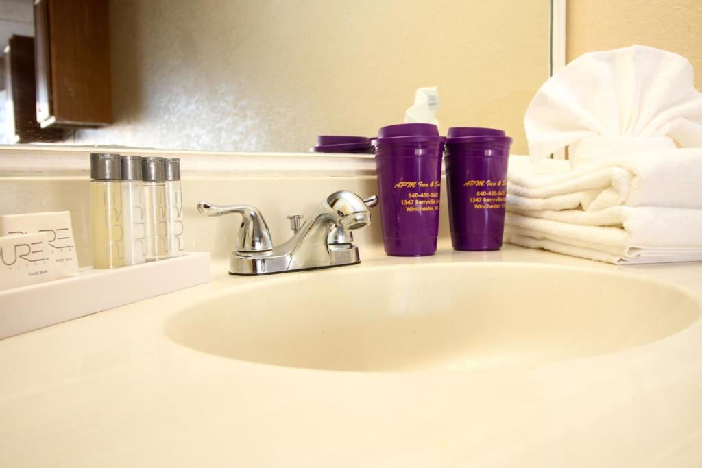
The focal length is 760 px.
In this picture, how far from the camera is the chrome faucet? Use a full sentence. Relative to the camera, the chrome faucet sits at a depth of 0.868 m.
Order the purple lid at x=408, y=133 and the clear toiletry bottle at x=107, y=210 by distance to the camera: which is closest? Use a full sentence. The purple lid at x=408, y=133 and the clear toiletry bottle at x=107, y=210 differ in depth, and the closer of them is the clear toiletry bottle.
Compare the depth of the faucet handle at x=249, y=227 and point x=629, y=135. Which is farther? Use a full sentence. Seen from the camera, of the faucet handle at x=249, y=227 and point x=629, y=135 the further one is point x=629, y=135.
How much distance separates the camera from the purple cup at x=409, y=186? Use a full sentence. Seen from the camera, the purple cup at x=409, y=186 lies at a depth of 0.957 m.
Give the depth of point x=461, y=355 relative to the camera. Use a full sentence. The depth of point x=461, y=355 is 0.889 m.
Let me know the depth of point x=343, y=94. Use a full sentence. The camera sees point x=343, y=94 at a depth of 1.077 m.
